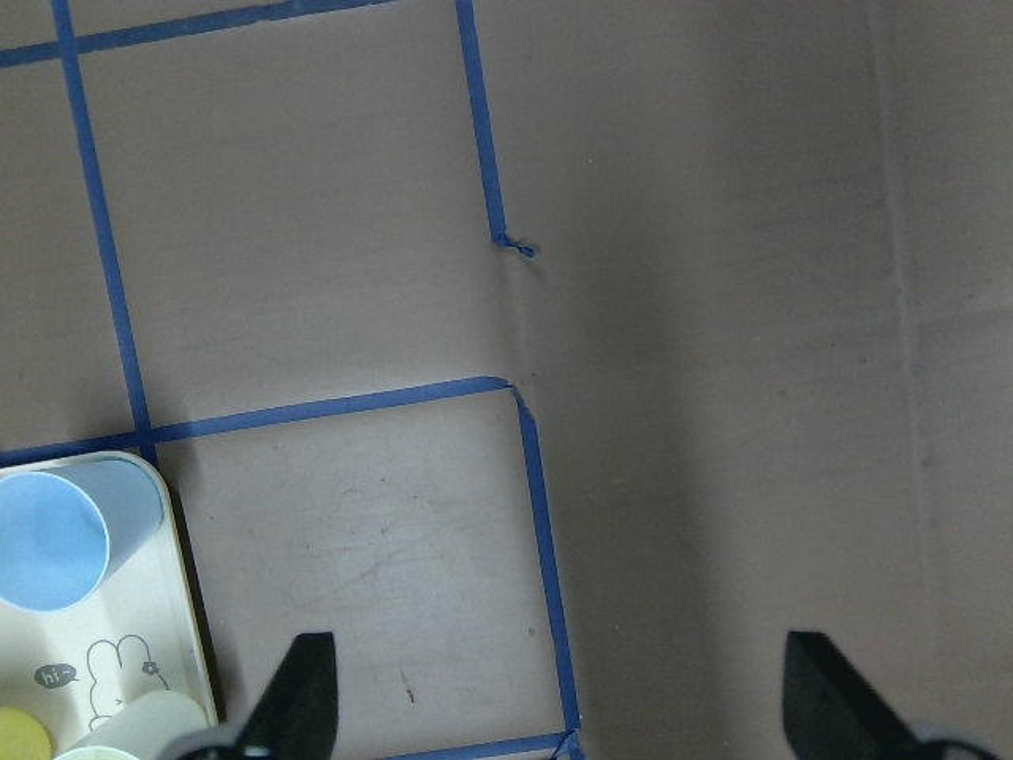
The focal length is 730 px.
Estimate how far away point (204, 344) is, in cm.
45.7
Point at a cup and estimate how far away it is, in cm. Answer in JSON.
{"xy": [75, 521], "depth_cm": 45.9}
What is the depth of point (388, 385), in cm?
45.9
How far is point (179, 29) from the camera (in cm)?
43.8
